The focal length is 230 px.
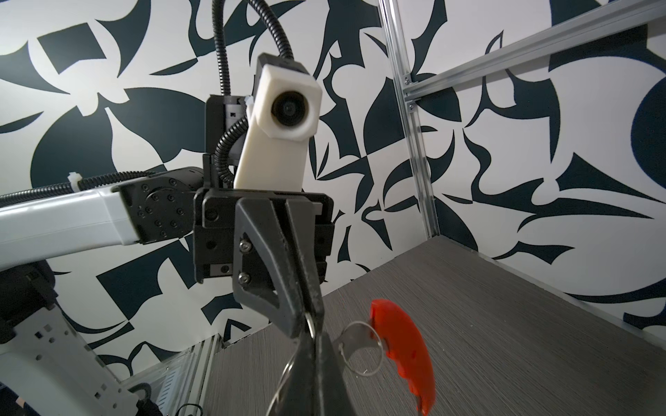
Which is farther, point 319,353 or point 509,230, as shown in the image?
point 509,230

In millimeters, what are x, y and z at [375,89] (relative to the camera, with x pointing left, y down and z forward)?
(-158, -313, 637)

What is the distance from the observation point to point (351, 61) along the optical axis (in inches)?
23.82

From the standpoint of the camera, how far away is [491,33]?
40.4cm

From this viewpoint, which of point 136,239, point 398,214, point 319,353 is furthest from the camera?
point 398,214

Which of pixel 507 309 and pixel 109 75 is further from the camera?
pixel 109 75

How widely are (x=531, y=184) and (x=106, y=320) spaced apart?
3.324 ft

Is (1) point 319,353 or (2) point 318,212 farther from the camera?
(2) point 318,212

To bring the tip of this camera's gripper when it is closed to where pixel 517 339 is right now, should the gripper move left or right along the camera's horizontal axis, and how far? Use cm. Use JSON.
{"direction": "right", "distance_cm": 33.5}

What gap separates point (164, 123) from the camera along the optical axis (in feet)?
1.751

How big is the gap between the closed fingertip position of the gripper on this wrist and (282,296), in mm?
24

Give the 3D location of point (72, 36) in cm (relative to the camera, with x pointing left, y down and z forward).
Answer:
(48.5, -32.5, 46.1)

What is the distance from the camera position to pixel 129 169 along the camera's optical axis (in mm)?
537

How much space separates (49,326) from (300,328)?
1.277ft

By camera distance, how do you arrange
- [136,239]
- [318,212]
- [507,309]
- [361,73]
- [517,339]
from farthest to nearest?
[361,73]
[507,309]
[517,339]
[136,239]
[318,212]

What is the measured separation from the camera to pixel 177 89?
525mm

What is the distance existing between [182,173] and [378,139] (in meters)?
0.557

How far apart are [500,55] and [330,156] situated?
0.389 m

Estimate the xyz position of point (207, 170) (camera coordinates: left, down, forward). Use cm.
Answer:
(10.7, -3.7, 22.6)

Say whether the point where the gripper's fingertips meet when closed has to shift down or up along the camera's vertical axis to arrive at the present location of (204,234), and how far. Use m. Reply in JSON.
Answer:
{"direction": "up", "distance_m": 0.037}

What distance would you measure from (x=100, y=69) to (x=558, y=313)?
97.7 cm

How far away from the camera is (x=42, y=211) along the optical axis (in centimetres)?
22.1

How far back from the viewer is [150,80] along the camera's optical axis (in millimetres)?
509

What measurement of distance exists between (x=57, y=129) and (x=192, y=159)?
0.852 ft

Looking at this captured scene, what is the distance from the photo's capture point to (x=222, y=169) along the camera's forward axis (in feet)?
0.634

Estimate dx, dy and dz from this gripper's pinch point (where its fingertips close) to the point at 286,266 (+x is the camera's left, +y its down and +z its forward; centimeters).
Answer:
(1.4, -2.5, 1.9)

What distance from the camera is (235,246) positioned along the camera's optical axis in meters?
0.142
